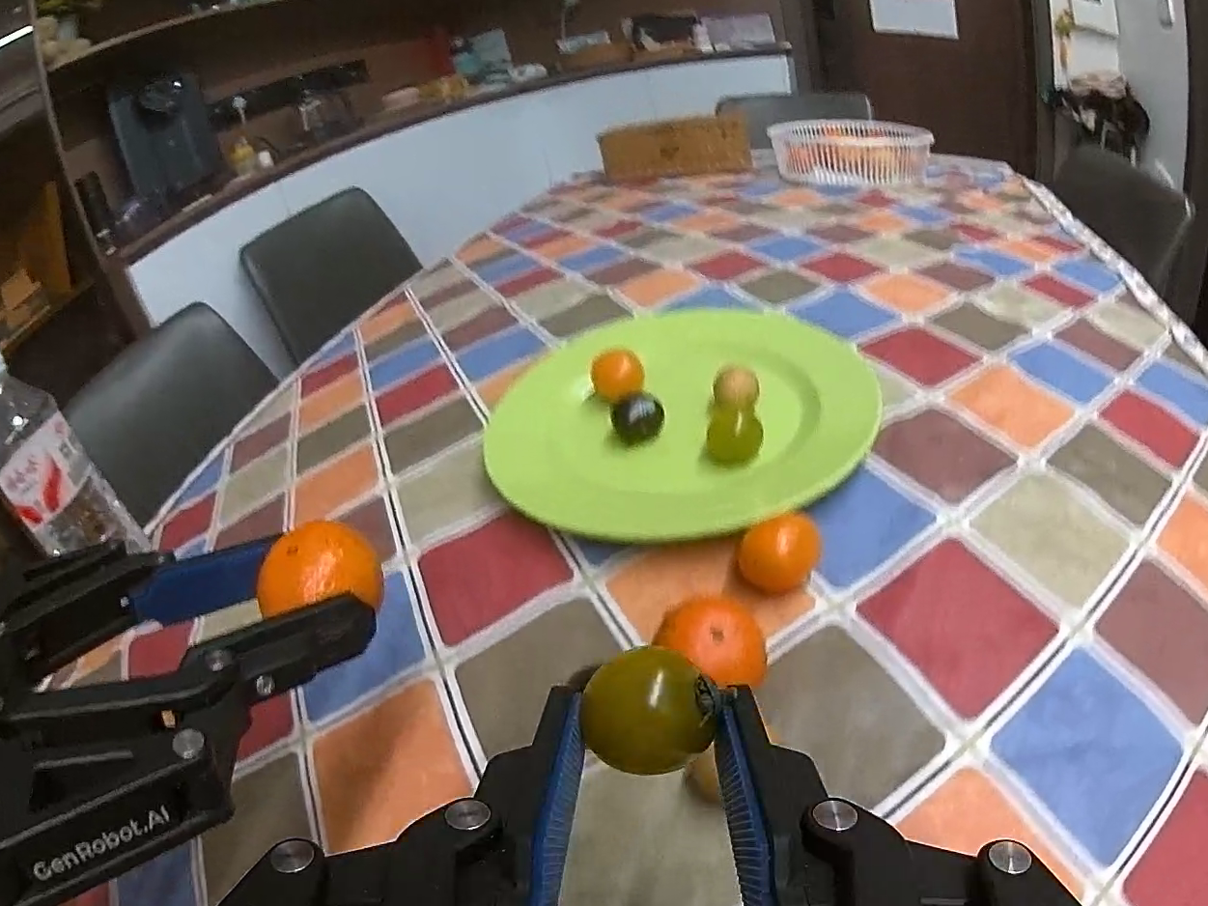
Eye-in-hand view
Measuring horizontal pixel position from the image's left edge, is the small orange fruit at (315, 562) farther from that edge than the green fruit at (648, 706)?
No
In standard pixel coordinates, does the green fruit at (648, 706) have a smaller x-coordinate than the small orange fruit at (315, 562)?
No
